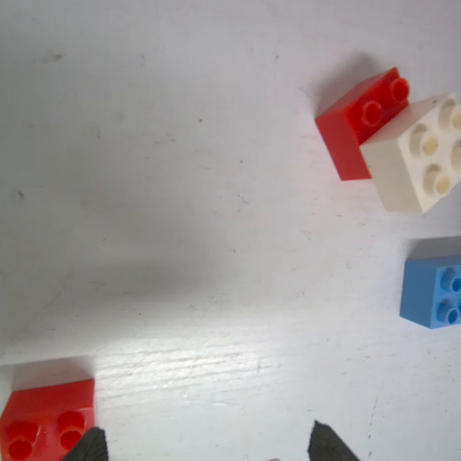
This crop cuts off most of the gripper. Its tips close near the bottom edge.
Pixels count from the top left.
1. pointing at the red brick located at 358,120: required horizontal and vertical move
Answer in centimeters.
right by 6.0, then up by 7.9
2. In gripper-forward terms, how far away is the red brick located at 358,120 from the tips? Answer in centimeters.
7.6
